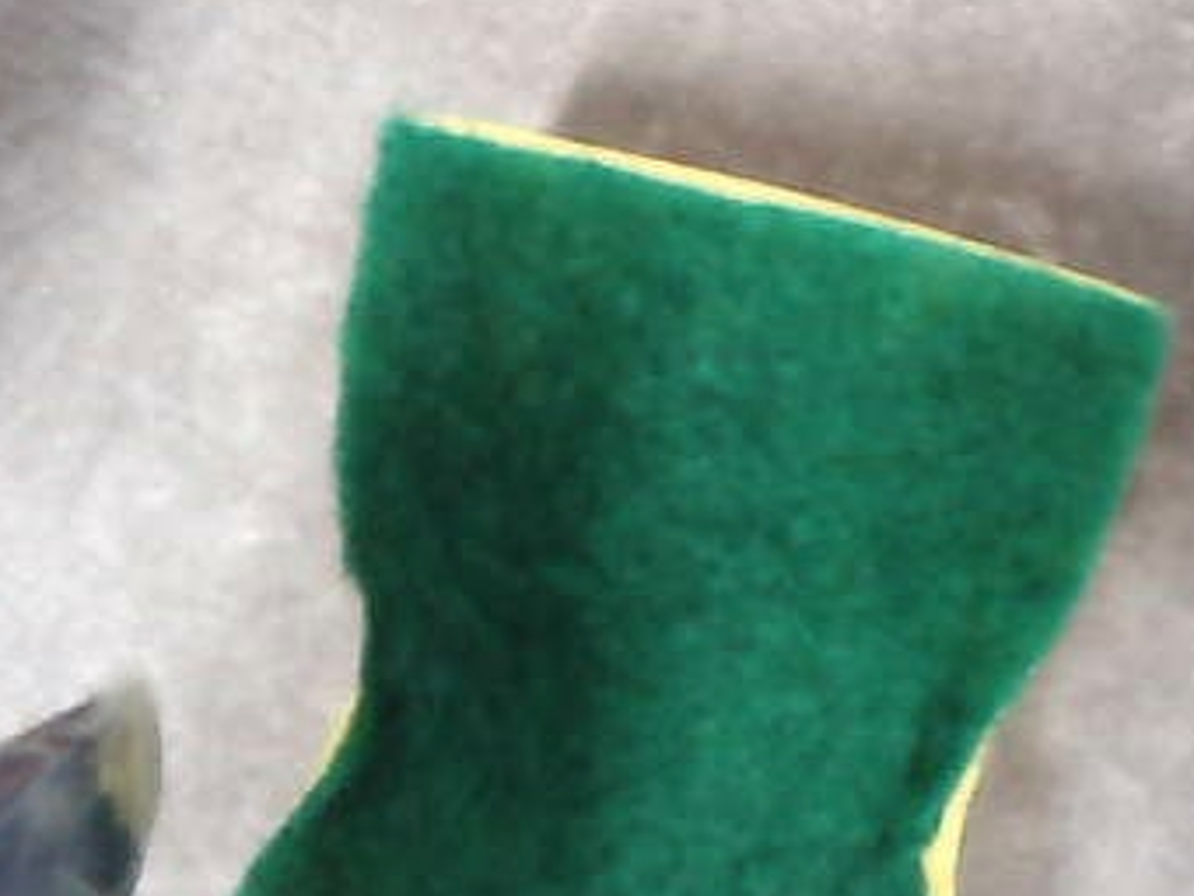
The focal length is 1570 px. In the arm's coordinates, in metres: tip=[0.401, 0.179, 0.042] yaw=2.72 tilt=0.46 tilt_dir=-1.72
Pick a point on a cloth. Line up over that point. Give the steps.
Cloth: at (656, 747)
Where the gripper would land: (712, 727)
Offset right in the image ≈ -0.004 m
Offset up in the image ≈ -0.001 m
Image right, in the arm's axes = (cos(yaw), sin(yaw)) = (cos(2.72), sin(2.72)) = (-0.912, 0.409)
Image up, in the arm's axes = (-sin(yaw), cos(yaw)) = (-0.409, -0.912)
Move = offset right * image right + offset up * image up = -0.004 * (-0.912, 0.409) + (-0.001) * (-0.409, -0.912) = (0.004, -0.001) m
Goal = tip + move = (0.401, 0.179) + (0.004, -0.001) = (0.405, 0.178) m
Distance to move = sqrt(0.004^2 + (-0.001)^2) = 0.004 m
Lined up already (within 0.02 m)? 0.004 < 0.02, so yes
